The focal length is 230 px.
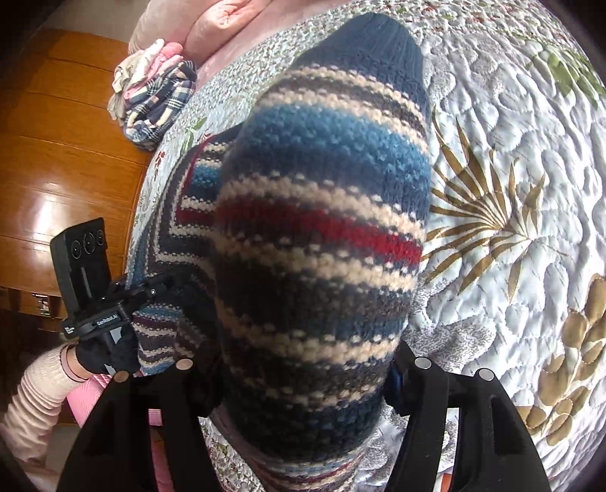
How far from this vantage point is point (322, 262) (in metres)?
0.062

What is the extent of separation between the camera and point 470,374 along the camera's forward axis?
7.8 centimetres

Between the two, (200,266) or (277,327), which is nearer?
(277,327)

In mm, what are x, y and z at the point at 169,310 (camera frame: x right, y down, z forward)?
(-110, 44, 167)

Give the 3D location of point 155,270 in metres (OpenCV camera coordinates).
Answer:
(-0.126, 0.011, 0.171)

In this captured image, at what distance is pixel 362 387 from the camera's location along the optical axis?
0.229ft

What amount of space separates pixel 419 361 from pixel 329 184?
7.4cm

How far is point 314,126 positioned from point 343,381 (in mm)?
80

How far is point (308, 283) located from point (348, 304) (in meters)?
0.013

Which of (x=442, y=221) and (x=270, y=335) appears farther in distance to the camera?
(x=442, y=221)

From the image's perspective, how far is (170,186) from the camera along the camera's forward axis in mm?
180

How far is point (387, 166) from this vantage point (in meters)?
0.064

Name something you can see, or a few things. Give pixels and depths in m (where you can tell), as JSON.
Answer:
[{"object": "quilted bed", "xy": [511, 151]}, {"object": "striped knitted garment", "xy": [322, 227], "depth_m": 0.062}]

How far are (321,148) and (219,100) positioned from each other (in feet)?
1.308

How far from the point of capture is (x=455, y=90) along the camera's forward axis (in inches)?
3.83

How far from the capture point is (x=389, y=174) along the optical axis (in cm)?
6.4

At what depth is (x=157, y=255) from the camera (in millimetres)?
172

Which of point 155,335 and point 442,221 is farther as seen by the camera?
point 155,335
